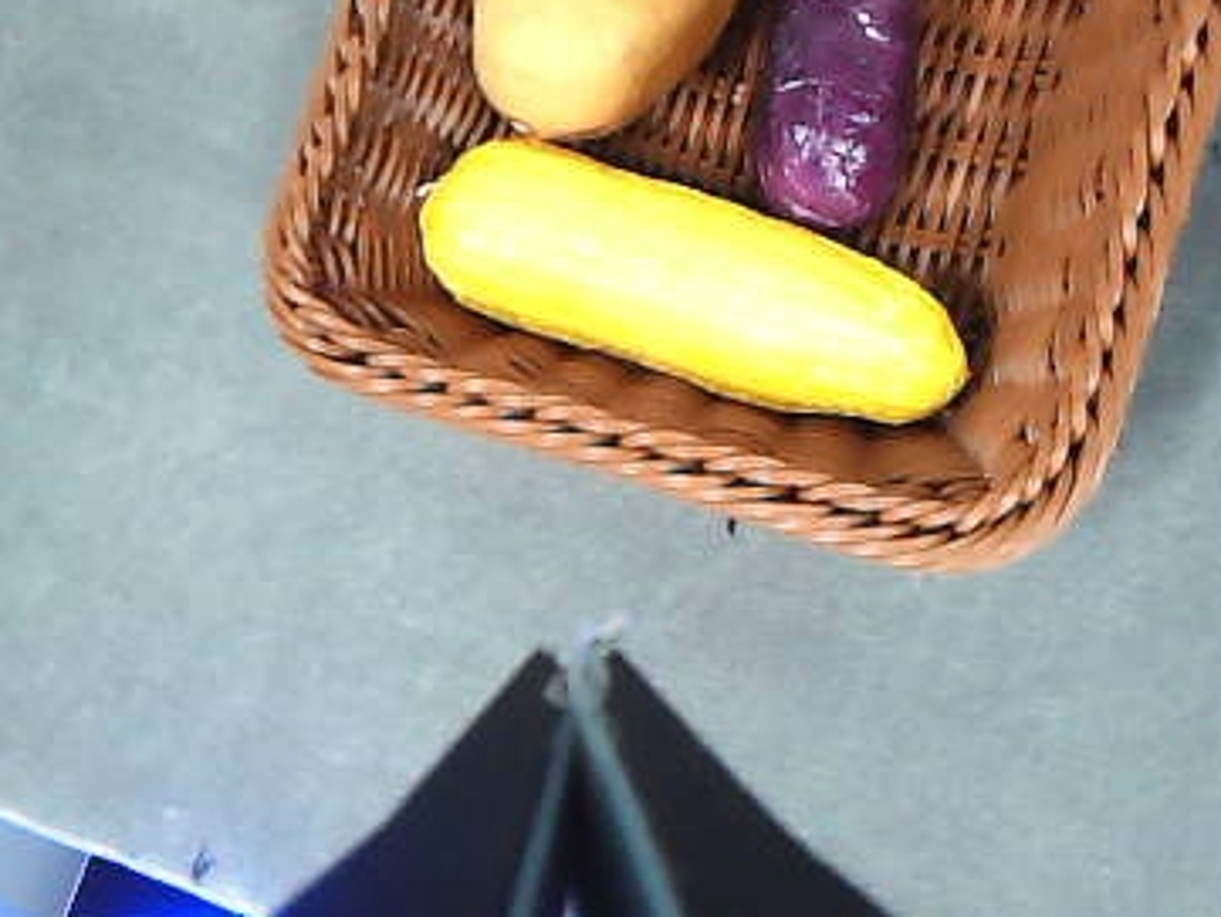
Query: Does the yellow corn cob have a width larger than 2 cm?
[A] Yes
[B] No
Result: A
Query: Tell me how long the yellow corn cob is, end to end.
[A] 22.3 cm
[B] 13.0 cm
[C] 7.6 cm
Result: B
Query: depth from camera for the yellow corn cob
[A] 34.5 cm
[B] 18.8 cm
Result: A
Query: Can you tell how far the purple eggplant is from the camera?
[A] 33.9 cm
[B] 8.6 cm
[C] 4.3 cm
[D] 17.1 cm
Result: A
